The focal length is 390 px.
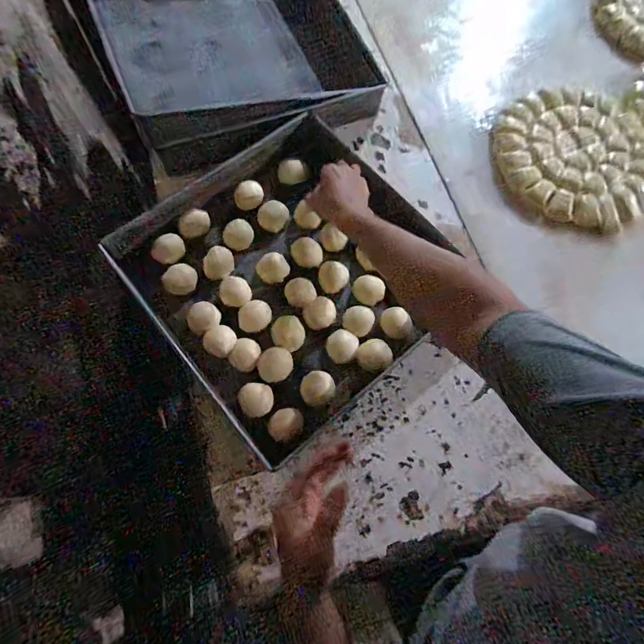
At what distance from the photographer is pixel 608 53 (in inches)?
30.91

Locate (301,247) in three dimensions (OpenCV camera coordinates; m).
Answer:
(-0.031, -0.116, 0.599)

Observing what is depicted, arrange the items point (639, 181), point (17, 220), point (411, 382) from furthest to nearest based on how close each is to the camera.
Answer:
point (17, 220), point (639, 181), point (411, 382)

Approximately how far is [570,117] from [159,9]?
783 millimetres

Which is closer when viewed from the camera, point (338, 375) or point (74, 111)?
point (338, 375)

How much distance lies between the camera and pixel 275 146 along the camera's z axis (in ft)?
2.100

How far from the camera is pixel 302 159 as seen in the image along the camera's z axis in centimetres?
65.1

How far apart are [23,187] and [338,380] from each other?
0.792 meters

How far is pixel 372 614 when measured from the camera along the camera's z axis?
0.462m

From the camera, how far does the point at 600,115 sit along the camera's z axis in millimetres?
701

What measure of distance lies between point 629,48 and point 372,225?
76.6 centimetres

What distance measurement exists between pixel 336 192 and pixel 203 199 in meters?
0.239

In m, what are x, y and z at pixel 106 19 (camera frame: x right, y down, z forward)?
(-0.380, -0.533, 0.683)

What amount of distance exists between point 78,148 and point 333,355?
99.4cm

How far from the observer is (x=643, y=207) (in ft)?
2.171

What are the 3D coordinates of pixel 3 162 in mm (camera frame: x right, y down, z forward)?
(-621, -310, 757)

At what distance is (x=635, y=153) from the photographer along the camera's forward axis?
0.673 metres

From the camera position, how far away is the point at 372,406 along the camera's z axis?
55.1 centimetres

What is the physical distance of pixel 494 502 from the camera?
1.666 feet

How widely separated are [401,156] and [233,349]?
1.476 ft

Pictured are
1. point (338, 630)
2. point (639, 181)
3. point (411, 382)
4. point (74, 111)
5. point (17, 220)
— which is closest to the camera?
point (338, 630)

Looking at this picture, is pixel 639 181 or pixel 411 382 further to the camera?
pixel 639 181

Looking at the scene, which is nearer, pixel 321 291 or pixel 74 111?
pixel 321 291
